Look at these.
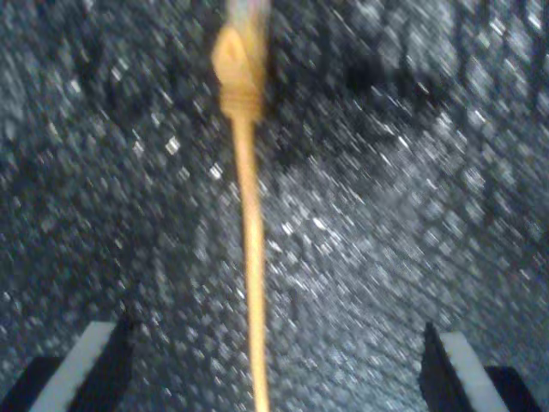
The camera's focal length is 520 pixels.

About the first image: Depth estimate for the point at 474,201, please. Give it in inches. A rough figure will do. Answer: 8 in
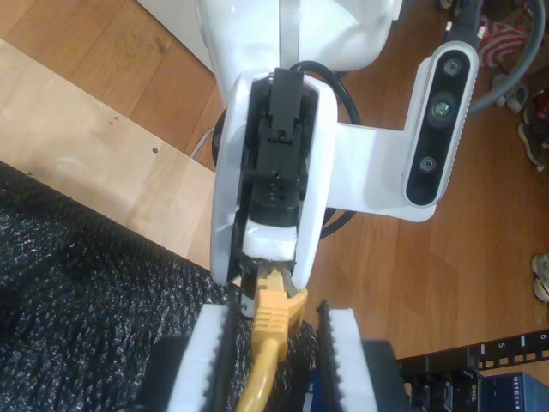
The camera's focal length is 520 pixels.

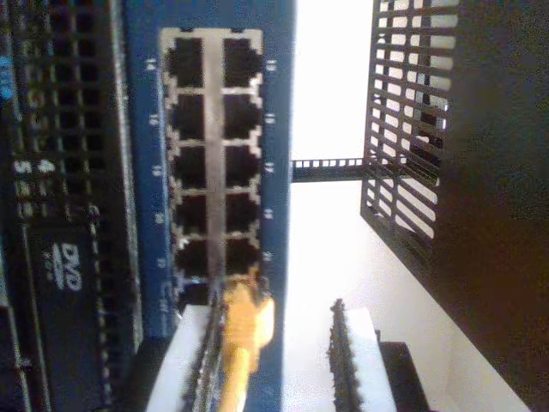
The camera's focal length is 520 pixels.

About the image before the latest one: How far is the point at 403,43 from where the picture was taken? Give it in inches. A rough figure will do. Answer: 117 in
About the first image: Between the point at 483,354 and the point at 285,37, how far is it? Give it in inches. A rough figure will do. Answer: 7 in
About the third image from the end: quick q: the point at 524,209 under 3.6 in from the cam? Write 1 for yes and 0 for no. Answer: 0
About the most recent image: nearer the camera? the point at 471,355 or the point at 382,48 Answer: the point at 382,48
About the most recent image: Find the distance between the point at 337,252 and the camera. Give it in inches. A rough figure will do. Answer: 132 in
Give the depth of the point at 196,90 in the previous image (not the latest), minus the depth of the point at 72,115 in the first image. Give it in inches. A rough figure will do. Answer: 67 in
